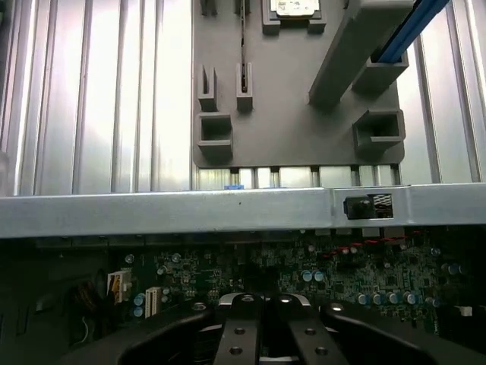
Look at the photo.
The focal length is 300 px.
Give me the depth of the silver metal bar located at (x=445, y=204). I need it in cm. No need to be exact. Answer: 12 cm, roughly.
